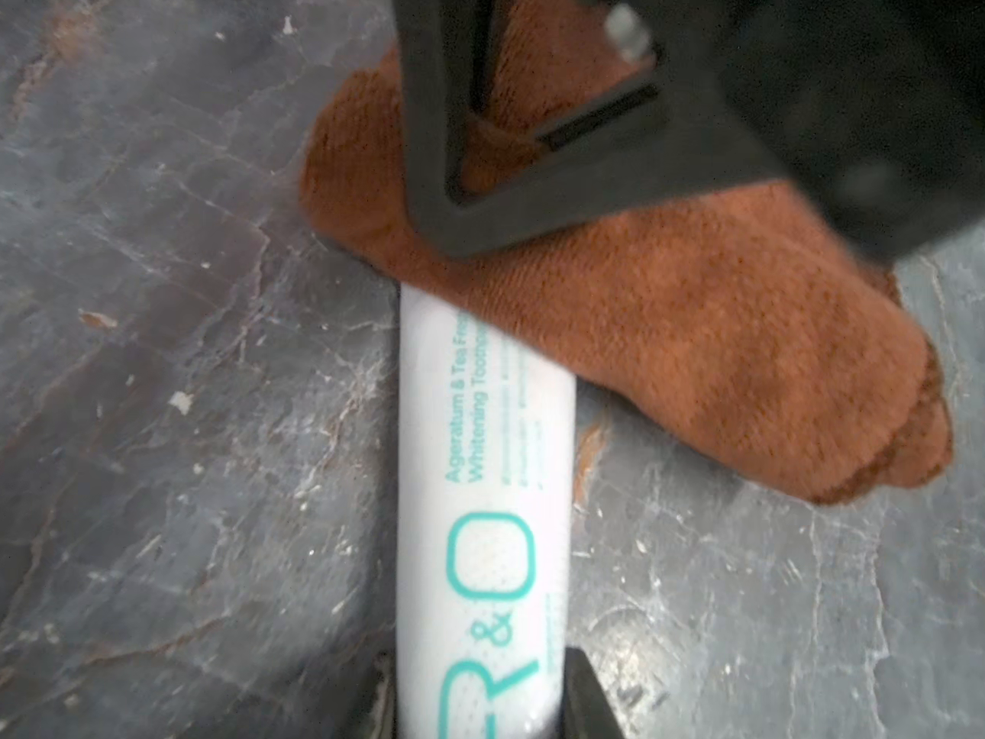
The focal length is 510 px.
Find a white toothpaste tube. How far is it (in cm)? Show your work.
Position in the image: (486, 407)
Edge pixels: (398, 579), (566, 582)
Apparent span = √((566 − 398)² + (582 − 579)²) = 168 px
Actual span ≈ 3.0 cm
Depth = focal length × actual span / apparent span = 510 × 3.0 / 168 = 9.1 cm
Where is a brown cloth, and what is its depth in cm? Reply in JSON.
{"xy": [705, 305], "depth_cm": 10.0}
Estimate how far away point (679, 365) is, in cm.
10.3
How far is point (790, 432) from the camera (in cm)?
10.3
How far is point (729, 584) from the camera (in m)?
0.12
